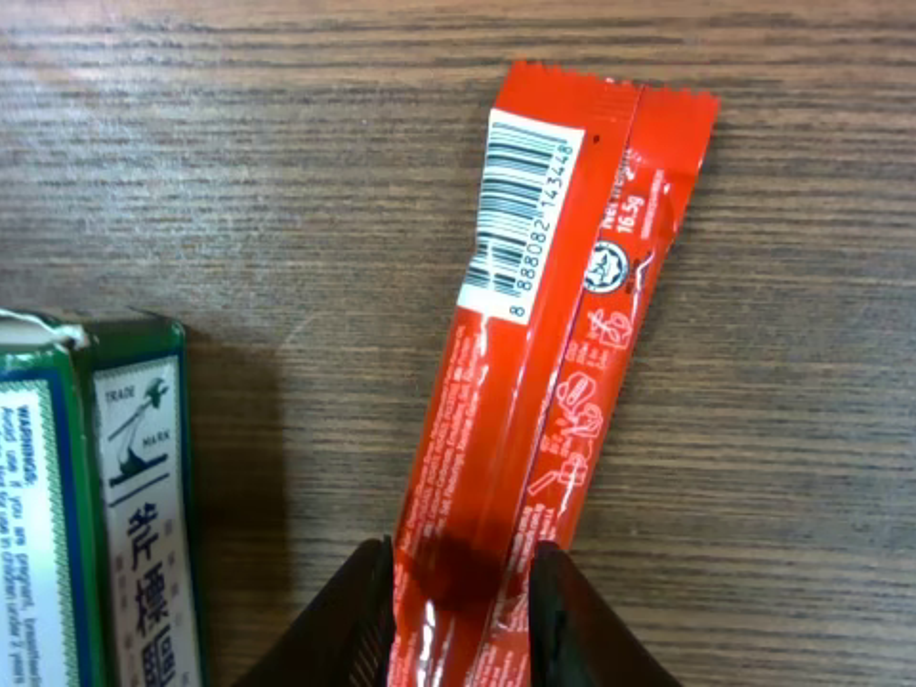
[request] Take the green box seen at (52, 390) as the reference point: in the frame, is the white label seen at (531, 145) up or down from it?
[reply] up
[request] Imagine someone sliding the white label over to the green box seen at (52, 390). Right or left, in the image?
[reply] left
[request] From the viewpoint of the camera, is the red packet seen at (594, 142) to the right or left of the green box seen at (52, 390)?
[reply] right
